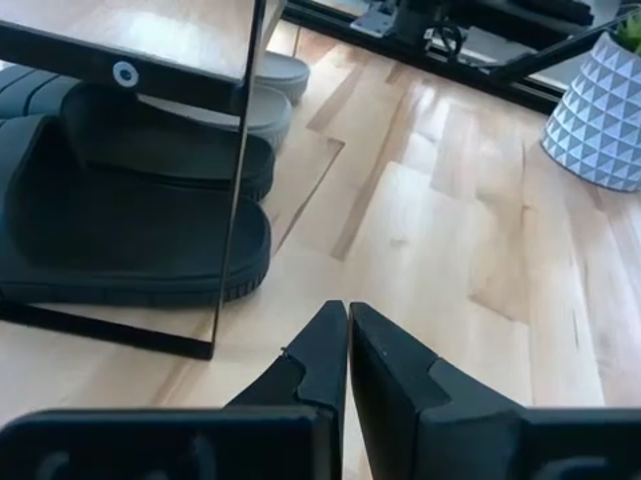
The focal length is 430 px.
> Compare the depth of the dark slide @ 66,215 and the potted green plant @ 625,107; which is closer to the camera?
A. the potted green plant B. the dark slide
B
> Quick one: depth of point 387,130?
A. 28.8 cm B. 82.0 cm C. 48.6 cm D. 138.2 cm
C
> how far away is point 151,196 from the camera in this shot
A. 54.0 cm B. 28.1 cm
B
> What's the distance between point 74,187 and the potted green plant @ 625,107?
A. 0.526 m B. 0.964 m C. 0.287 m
A
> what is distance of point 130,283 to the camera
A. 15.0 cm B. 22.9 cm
B
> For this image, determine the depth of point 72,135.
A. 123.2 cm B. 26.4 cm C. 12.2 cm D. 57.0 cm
B
